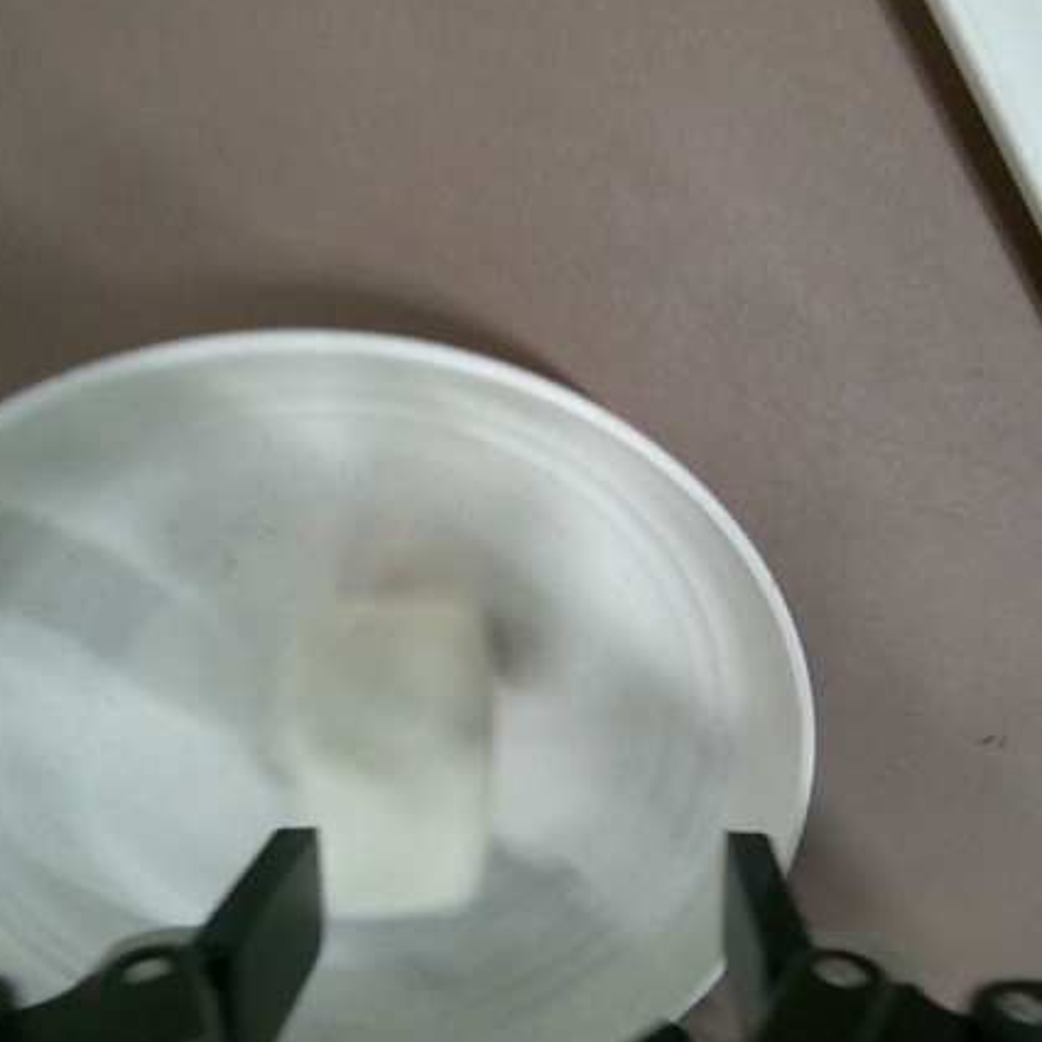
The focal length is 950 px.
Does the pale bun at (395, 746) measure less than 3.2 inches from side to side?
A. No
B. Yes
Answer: B.
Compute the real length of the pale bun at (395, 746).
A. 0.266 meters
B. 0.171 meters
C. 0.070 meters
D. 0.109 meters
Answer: C.
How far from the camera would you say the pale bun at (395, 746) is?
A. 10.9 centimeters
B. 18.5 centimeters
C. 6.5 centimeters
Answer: B.
